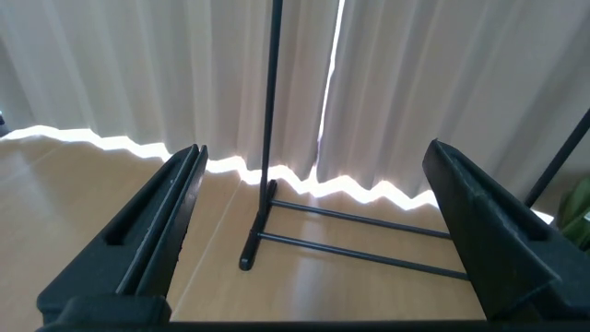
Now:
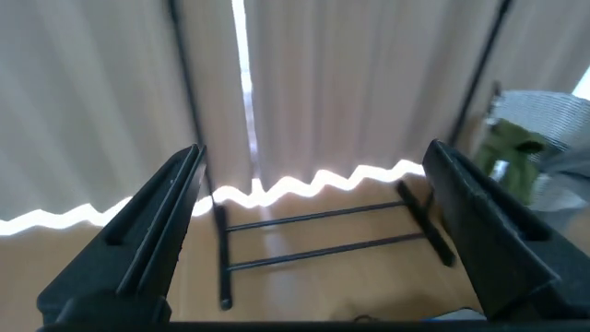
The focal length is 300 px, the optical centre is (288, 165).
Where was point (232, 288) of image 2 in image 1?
[257, 252]
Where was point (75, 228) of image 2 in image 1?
[150, 160]
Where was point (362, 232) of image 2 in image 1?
[407, 252]
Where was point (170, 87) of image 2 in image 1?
[262, 51]
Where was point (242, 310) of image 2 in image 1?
[259, 276]
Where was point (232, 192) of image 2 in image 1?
[288, 173]
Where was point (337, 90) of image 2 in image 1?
[422, 96]
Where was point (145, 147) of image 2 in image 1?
[226, 104]
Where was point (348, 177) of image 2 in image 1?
[411, 197]
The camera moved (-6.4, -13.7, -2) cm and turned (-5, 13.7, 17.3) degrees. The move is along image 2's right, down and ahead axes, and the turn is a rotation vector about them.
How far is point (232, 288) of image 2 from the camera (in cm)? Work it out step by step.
Same point in image 1: (257, 252)
Lens distortion: small
Corrected for the turn = (257, 252) rotated by (5, -13.7, -17.3) degrees = (209, 244)
Parallax in y = 244 - 288 = -44 px
Pixels from centre = 244 - 165 = 79 px
Depth = (focal length * move down - pixels from centre * move ahead) / parallax = (300 * (-13.7) - 79 * (-2)) / (-44) = (-4110 - (-158)) / (-44) = -3952 / (-44) = 89.8 cm
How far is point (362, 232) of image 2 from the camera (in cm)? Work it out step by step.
Same point in image 1: (407, 252)
Lens distortion: small
Corrected for the turn = (407, 252) rotated by (5, -13.7, -17.3) degrees = (344, 194)
Parallax in y = 194 - 232 = -38 px
Pixels from centre = 194 - 165 = 29 px
Depth = (focal length * move down - pixels from centre * move ahead) / parallax = (300 * (-13.7) - 29 * (-2)) / (-38) = (-4110 - (-58)) / (-38) = -4052 / (-38) = 106.6 cm
